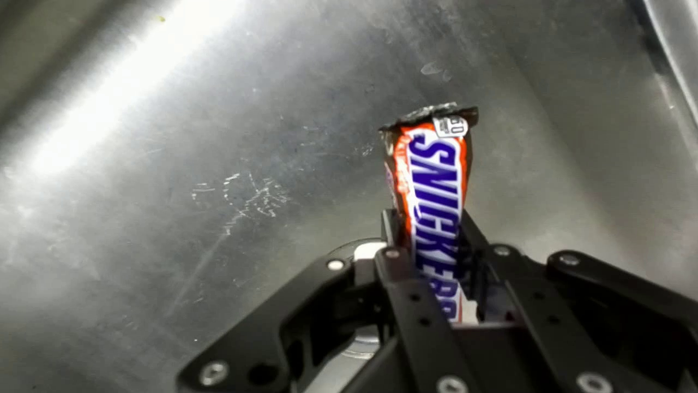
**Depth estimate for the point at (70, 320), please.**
29.0cm.

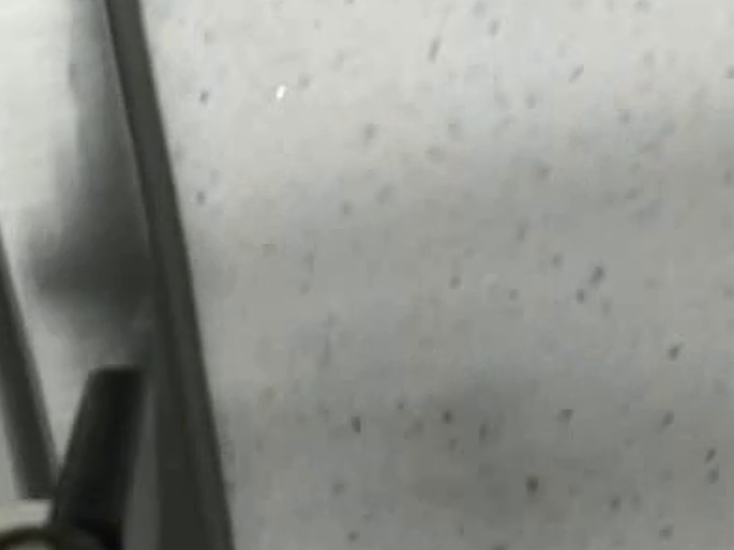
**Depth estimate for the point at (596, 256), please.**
25.4cm.

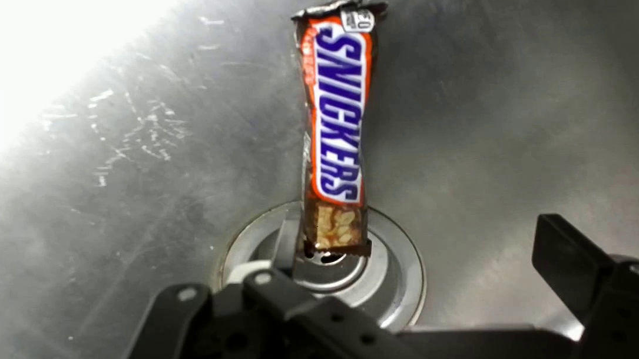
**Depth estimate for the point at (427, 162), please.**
21.0cm.

